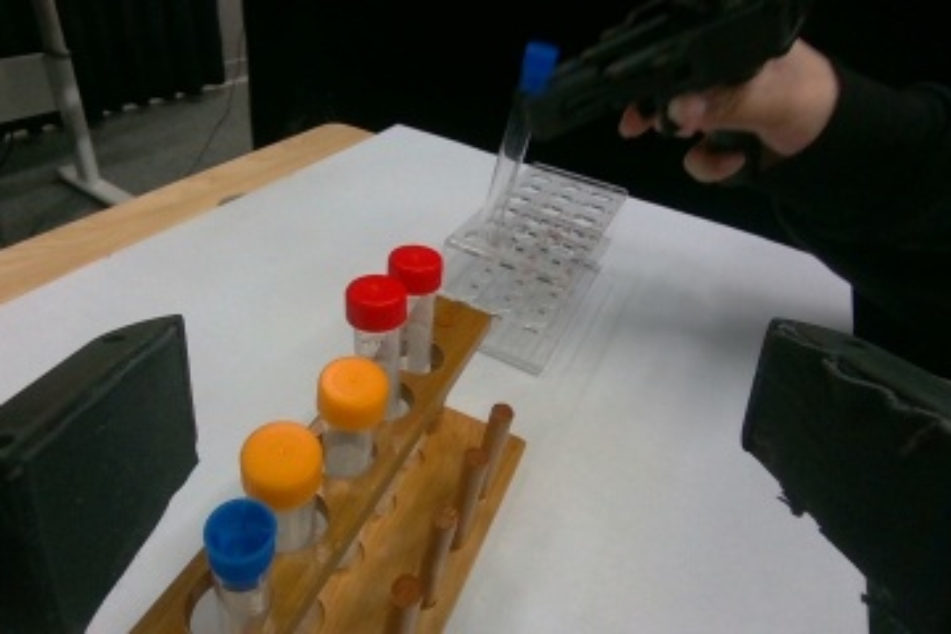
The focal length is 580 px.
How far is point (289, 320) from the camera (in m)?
0.387
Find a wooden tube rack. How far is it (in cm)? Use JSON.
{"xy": [423, 471], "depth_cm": 28.2}
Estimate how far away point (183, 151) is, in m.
2.047
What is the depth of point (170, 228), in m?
0.465
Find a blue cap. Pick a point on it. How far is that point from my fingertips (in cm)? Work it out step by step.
Where the fingertips would meet: pixel (463, 355), depth ≈ 11.4 cm
Blue cap: pixel (241, 524), depth ≈ 13.5 cm
Forward = object depth - fingertip depth = 13.5 - 11.4 = 2.1 cm
Right of the fingertips ≈ -5.1 cm
Down from the fingertips ≈ 4.1 cm
Distance = sqrt(forward^2 + right^2 + down^2) = sqrt(2.1^2 + (-5.1)^2 + 4.1^2) = 6.9 cm
